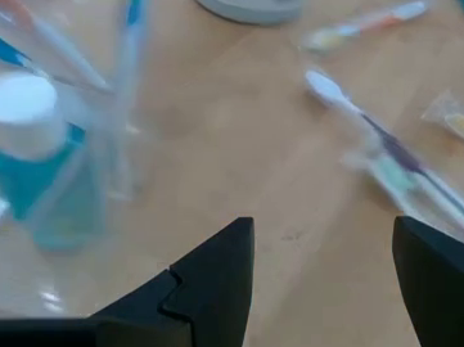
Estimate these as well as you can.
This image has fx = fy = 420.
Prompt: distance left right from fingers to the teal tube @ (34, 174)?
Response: left 10.2 centimeters

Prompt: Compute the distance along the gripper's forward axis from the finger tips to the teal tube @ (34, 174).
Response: 4.4 centimeters

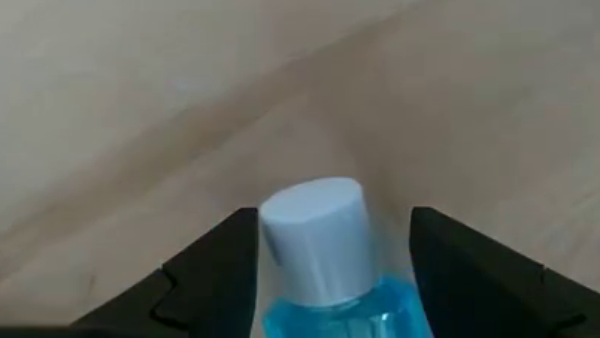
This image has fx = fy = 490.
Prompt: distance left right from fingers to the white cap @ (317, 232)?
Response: left 0.4 centimeters

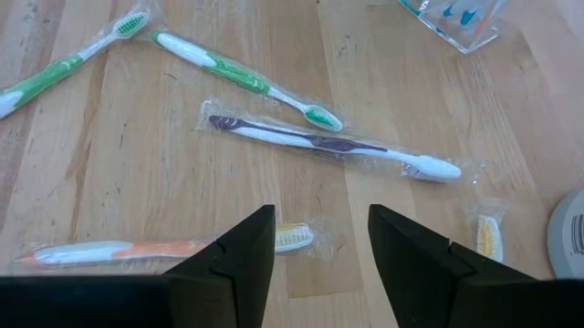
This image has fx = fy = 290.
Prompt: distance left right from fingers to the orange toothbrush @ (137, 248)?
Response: left 11.1 centimeters

